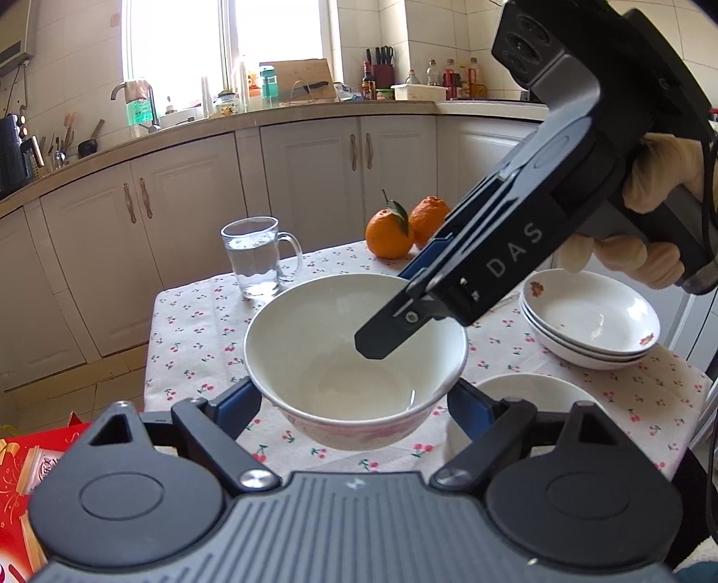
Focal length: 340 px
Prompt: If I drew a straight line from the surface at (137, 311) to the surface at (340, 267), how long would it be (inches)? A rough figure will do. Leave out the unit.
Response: 38

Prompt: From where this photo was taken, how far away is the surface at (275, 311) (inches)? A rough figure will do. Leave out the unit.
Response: 7

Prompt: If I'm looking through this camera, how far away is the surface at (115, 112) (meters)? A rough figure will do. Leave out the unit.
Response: 1.04

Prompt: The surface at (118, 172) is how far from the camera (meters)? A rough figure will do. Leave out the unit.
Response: 0.83

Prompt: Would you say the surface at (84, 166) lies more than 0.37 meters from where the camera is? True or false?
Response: True.

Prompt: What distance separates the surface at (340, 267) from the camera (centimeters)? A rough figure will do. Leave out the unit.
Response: 52

